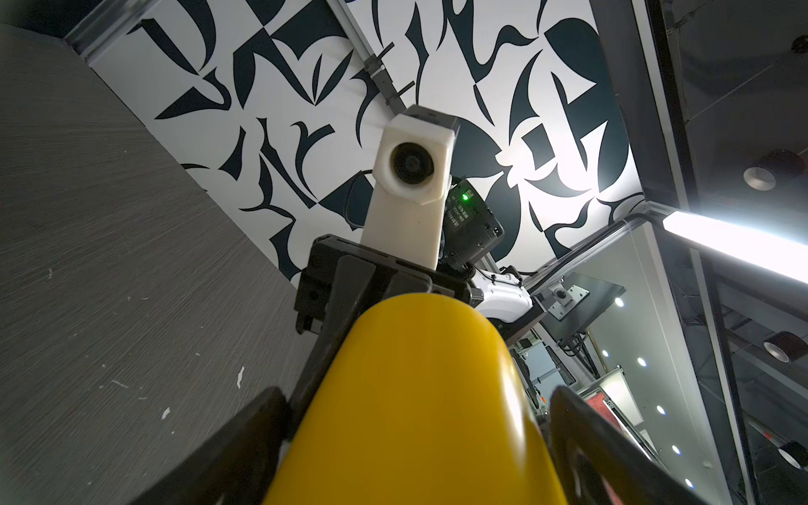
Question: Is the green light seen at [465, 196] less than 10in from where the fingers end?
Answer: yep

